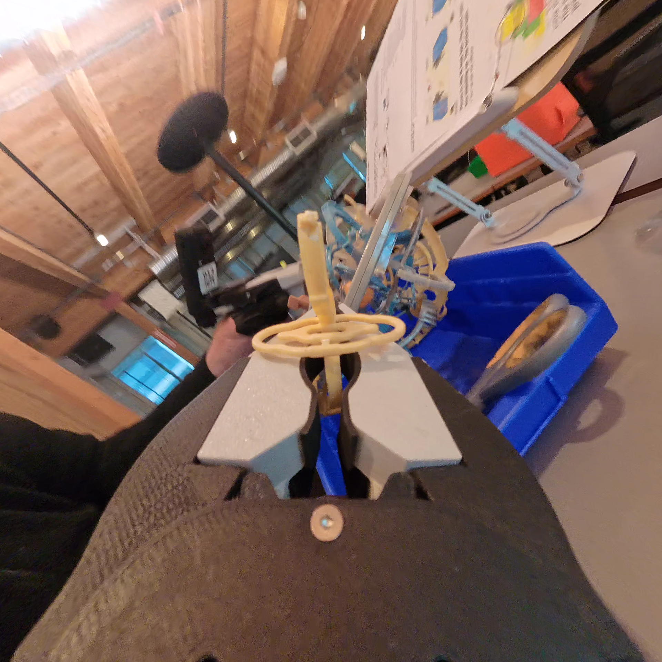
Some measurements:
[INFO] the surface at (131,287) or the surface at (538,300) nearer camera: The surface at (538,300).
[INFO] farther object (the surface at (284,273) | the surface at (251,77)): The surface at (251,77).
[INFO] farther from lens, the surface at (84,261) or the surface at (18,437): The surface at (84,261).
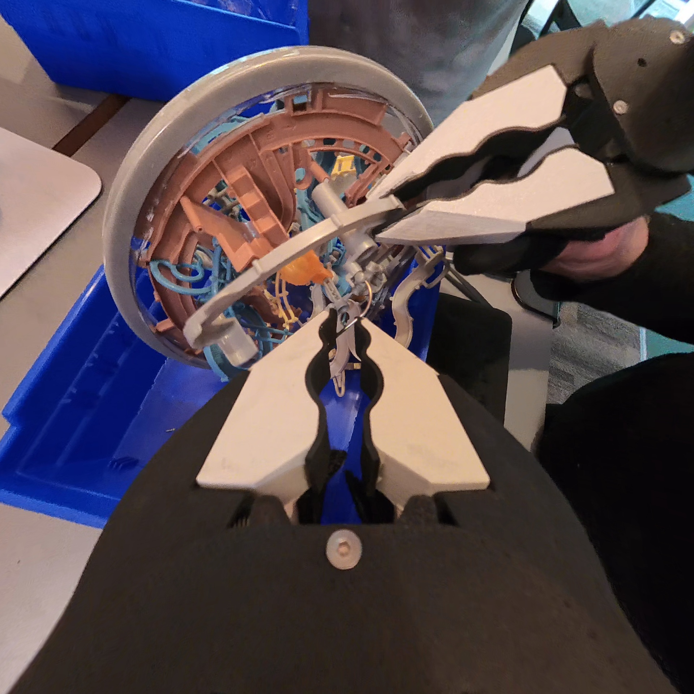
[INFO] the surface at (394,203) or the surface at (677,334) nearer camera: The surface at (394,203).
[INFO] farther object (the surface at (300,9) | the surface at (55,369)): The surface at (300,9).
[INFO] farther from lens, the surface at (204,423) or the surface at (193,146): The surface at (193,146).
